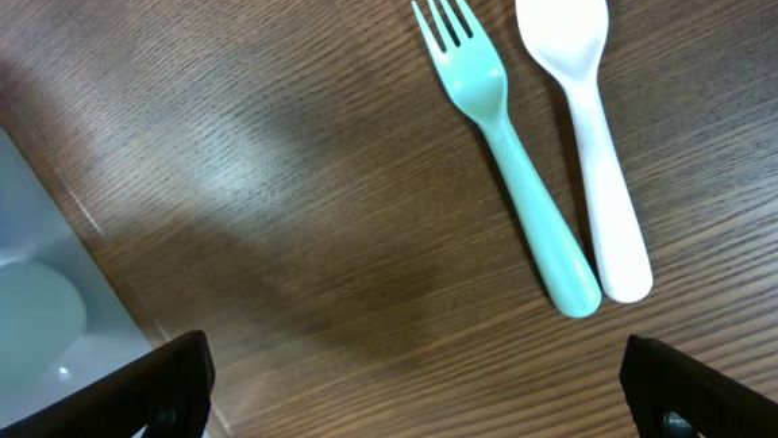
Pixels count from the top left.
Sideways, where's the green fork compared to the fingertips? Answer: 1.6 centimeters to the right
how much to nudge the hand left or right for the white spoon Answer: 5.1 centimeters to the right
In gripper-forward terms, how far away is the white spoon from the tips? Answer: roughly 10.8 centimeters
